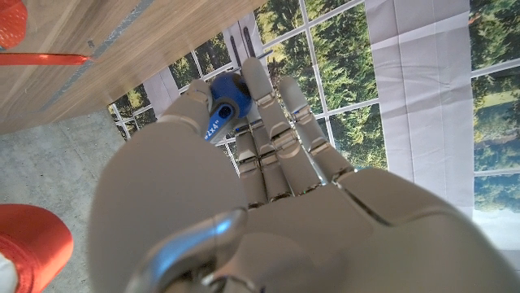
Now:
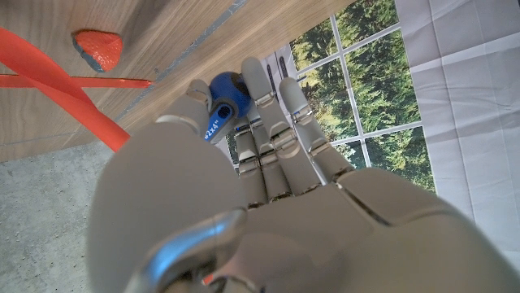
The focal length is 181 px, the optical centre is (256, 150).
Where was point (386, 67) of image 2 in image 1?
[349, 43]
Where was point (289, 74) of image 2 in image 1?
[255, 48]
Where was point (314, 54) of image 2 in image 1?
[279, 26]
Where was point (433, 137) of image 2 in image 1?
[387, 113]
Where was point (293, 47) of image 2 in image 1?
[258, 17]
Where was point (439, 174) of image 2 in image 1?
[390, 147]
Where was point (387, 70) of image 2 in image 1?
[350, 46]
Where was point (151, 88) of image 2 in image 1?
[89, 64]
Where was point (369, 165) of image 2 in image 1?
[332, 142]
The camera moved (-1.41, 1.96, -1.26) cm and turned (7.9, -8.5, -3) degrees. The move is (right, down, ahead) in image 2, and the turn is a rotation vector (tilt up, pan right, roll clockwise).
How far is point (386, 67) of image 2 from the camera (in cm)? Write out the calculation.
In image 1: (349, 43)
Lens distortion: small, but non-square pixels can throw off triangulation
Depth by eye ≈ 40.6 cm
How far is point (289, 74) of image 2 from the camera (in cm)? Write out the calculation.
In image 1: (255, 48)
Lens distortion: small, but non-square pixels can throw off triangulation
Depth by eye ≈ 51.8 cm
